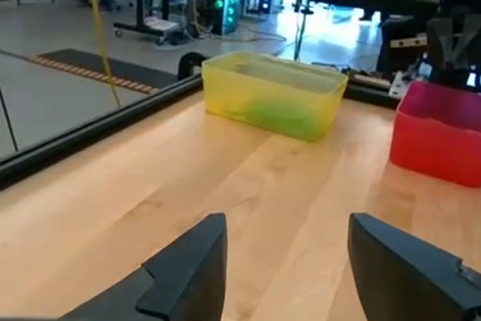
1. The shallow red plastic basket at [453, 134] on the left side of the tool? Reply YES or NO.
NO
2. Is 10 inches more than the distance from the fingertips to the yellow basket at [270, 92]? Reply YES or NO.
NO
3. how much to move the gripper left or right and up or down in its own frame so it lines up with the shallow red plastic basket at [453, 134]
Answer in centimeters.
21.6 right, 6.9 down
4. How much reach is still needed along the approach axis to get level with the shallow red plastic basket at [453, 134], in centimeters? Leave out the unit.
35.1
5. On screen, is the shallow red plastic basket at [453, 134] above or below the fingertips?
above
